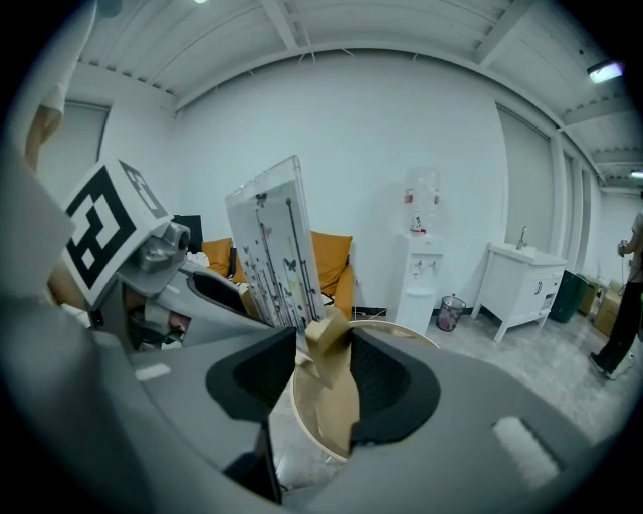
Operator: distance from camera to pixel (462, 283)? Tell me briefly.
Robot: Close to 1.107 meters.
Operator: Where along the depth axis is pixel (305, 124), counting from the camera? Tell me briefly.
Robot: About 1.086 meters.
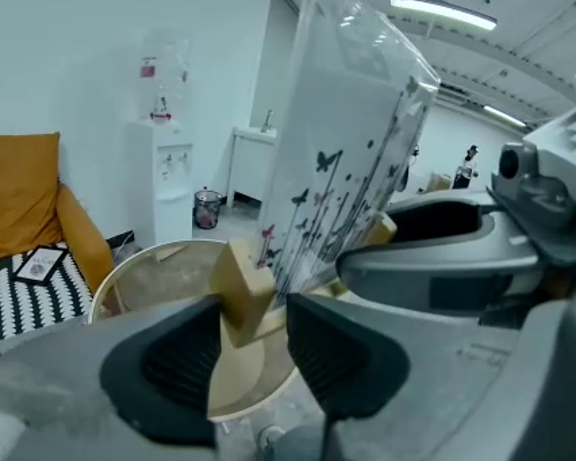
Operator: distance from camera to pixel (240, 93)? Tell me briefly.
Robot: Close to 1.428 meters.
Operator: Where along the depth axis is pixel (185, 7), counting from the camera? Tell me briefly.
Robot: About 0.656 meters.
